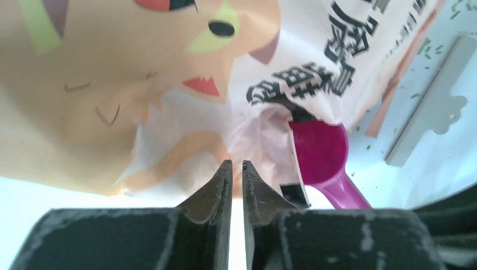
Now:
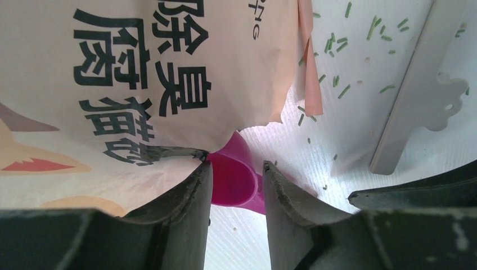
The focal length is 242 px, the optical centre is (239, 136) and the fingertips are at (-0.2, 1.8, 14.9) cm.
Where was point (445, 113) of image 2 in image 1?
[449, 121]
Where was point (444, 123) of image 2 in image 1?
[447, 128]
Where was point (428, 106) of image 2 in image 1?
[439, 113]
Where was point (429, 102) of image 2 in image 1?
[441, 110]
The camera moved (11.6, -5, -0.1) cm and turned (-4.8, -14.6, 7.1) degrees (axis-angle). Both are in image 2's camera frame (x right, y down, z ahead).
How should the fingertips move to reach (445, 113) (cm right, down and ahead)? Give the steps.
In image 1: (449, 121)
Lens distortion: small
With the camera's turn undone = (449, 121) rotated by (4.8, 14.6, -7.1) degrees = (590, 52)
Disparity in x = 590 − 445 = 145 px
Pixels from centre = 590 − 239 = 351 px
Depth = (focal length × move right − pixels from centre × move ahead) ÷ disparity = (242 × 11.6 − 351 × (-0.1)) ÷ 145 = (2807.2 − (-35.1)) ÷ 145 = 2842.3 ÷ 145 = 19.6 cm
Right of the camera ≈ 16.9 cm
Down from the camera ≈ -1.8 cm
From the fingertips = (right, down, depth) − fingertips = (16.9, -1.8, 19.6) − (-0.2, 1.8, 14.9) = (17.1, -3.6, 4.7) cm
Between the fingers? no
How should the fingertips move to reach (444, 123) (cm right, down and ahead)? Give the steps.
In image 1: (447, 128)
Lens distortion: small
With the camera's turn undone = (447, 128) rotated by (4.8, 14.6, -7.1) degrees = (587, 62)
Disparity in x = 587 − 444 = 143 px
Pixels from centre = 587 − 239 = 348 px
Depth = (focal length × move right − pixels from centre × move ahead) ÷ disparity = (242 × 11.6 − 348 × (-0.1)) ÷ 143 = (2807.2 − (-34.8)) ÷ 143 = 2842 ÷ 143 = 19.9 cm
Right of the camera = (x − centre x) × depth ÷ focal length = (444 − 239) × 19.9 ÷ 242 = 16.9 cm
Down from the camera = (y − centre y) × depth ÷ focal length = (123 − 136) × 19.9 ÷ 242 = -1.1 cm
From the fingertips = (right, down, depth) − fingertips = (16.9, -1.1, 19.9) − (-0.2, 1.8, 14.9) = (17.1, -2.9, 5.0) cm
Between the fingers? no
